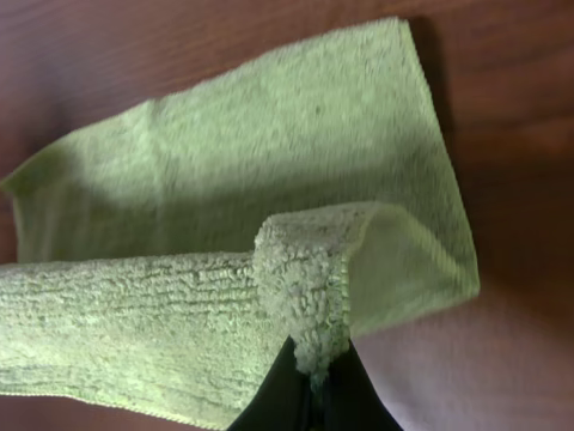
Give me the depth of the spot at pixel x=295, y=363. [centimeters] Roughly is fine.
8 cm or so.
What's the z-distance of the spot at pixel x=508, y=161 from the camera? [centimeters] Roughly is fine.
The camera is 14 cm from the spot at pixel x=508, y=161.
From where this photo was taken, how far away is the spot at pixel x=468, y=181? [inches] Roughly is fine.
The camera is 6 in from the spot at pixel x=468, y=181.
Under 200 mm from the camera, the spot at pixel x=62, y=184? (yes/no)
no
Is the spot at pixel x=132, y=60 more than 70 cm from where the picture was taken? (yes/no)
no
